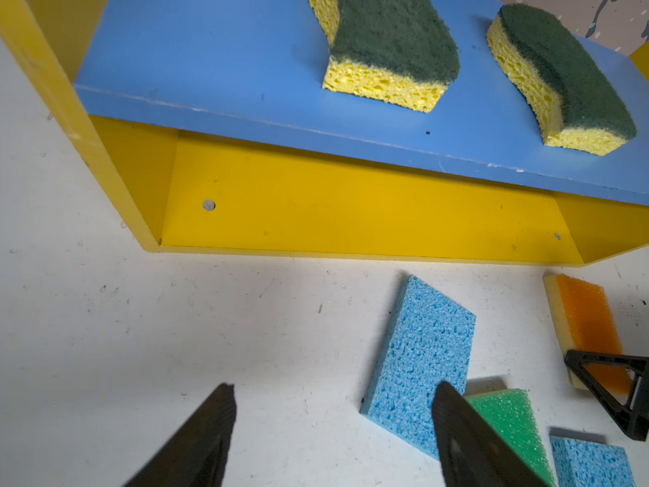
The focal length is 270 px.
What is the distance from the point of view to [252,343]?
0.702 ft

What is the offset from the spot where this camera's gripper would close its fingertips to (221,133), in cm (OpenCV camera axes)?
(-4.5, -9.2, 2.1)

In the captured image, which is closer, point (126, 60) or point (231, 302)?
point (126, 60)

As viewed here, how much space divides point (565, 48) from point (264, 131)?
0.729 feet

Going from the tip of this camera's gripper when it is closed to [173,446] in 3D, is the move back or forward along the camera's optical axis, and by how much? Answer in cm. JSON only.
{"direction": "back", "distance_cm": 2.6}

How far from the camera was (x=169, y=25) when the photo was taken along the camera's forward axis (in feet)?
0.388

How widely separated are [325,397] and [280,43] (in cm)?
22.0

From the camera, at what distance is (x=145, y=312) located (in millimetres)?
202

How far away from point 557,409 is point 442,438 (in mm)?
284

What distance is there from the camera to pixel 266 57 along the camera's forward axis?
0.420 ft

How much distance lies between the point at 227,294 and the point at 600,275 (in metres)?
0.481

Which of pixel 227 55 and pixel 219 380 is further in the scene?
pixel 219 380

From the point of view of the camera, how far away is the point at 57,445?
16.5 cm

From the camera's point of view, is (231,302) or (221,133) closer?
(221,133)

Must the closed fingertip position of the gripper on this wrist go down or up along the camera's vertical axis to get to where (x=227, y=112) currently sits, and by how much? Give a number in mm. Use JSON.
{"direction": "up", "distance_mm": 98}

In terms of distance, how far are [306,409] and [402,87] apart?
0.209m

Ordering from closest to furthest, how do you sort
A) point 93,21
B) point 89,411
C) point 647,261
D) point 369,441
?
point 93,21
point 89,411
point 369,441
point 647,261

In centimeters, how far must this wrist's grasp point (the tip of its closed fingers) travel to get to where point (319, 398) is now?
13.3

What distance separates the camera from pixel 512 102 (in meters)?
0.184

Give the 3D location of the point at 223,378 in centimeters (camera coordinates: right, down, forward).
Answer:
(-7.2, 9.0, 20.0)

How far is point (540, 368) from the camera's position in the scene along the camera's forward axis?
11.10 inches

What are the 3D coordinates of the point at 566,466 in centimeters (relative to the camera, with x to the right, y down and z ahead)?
(21.2, 18.2, 23.8)

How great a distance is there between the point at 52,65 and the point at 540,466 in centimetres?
36.7

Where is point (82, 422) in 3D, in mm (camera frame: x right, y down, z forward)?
(-146, 101, 171)

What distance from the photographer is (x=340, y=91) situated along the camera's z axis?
133mm

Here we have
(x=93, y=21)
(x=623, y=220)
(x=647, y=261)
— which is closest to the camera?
(x=93, y=21)

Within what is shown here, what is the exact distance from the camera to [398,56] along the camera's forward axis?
12.3 centimetres
